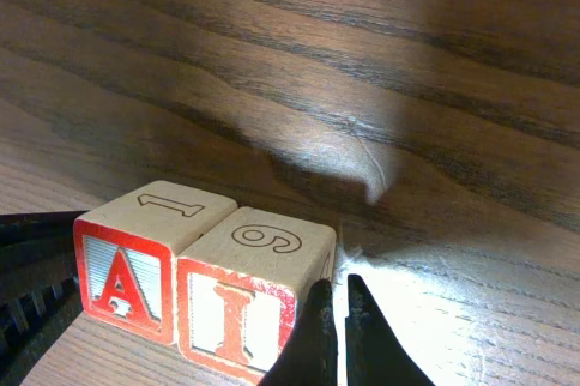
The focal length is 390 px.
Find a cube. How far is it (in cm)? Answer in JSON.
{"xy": [133, 234], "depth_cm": 9.0}
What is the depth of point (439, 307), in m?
0.104
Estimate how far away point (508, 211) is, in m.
0.092
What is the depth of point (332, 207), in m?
0.105
